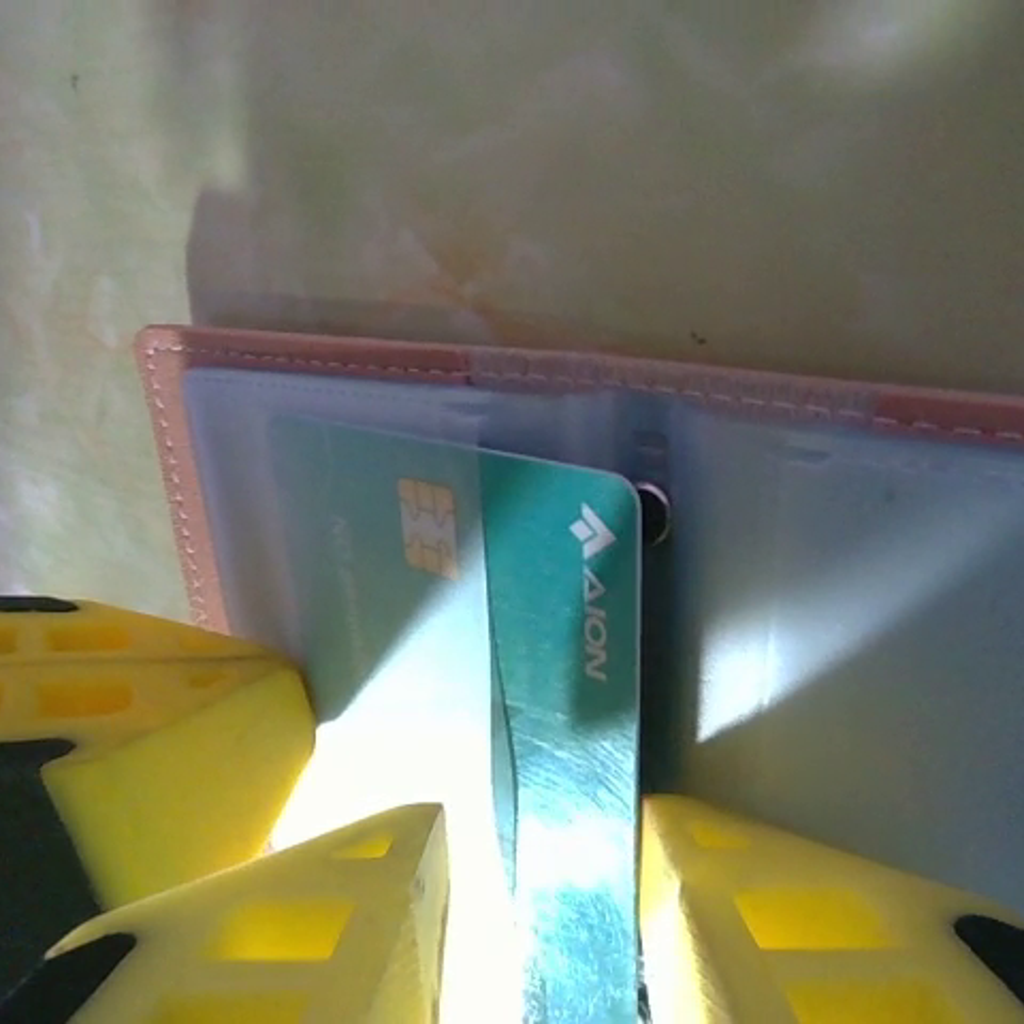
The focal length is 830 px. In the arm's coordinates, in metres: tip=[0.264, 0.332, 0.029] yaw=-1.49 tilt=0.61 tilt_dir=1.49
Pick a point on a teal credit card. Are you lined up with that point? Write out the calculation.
Teal credit card: at (574, 641)
Where the gripper would land if lowered straight down: (561, 817)
Error right in the picture ≈ 0.002 m
Error up in the picture ≈ 0.024 m
Picture right, in the arm's axes = (cos(yaw), sin(yaw)) = (cos(-1.49), sin(-1.49)) = (0.081, -0.997)
Picture up, in the arm's axes = (-sin(yaw), cos(yaw)) = (0.997, 0.081)
Move = error right × picture right + error up × picture up = 0.002 × (0.081, -0.997) + 0.024 × (0.997, 0.081) = (0.024, 0.000) m
Target = tip + move = (0.264, 0.332) + (0.024, 0.000) = (0.288, 0.332) m
Length of the move = √(0.024² + 0.000²) = 0.024 m
Lined up (within 0.02 m)? 0.024 ≥ 0.02, so no
